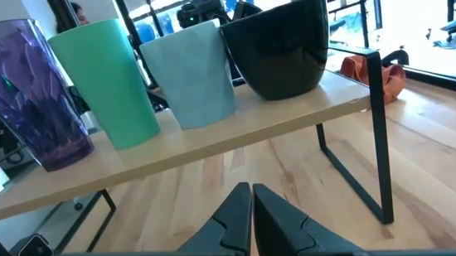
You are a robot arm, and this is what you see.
- the green cup located at <92, 49> real-world length: 12.7 cm.
- breadth of the light blue mug located at <184, 55>: 7.4 cm.
- breadth of the green cup located at <92, 49>: 6.3 cm.
